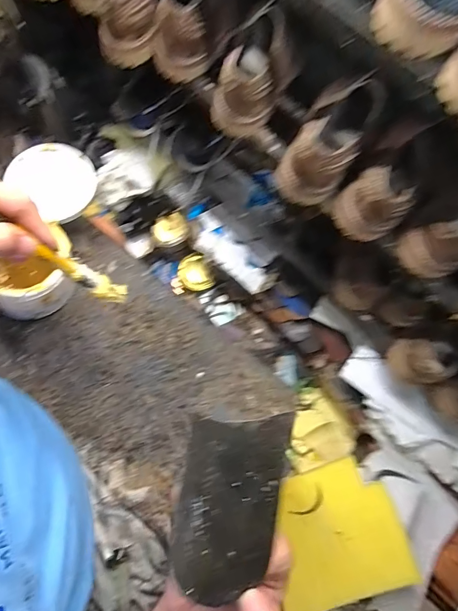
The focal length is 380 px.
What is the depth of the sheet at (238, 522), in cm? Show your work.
Edge pixels: (243, 421), (212, 608)
True span ≈ 13.2 cm
Span in pixels = √((243 - 212)² + (608 - 421)²) = 190 px
Distance from the camera = focal length · true span / span in pixels = 380 · 13.2 / 190 = 26.4 cm
